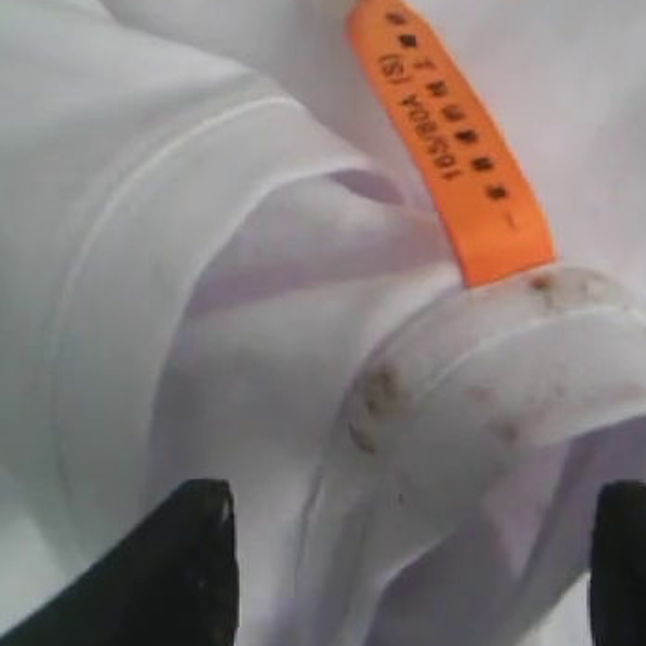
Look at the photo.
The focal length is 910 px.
Would turning the camera right swing it away from or toward the orange neck tag at pixel column 446, row 153? Return JSON.
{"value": "toward"}
Suppose a camera move to centre the orange neck tag at pixel column 446, row 153 is too large. Which side of centre will the orange neck tag at pixel column 446, row 153 end up on, left or right? Return JSON.
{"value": "left"}
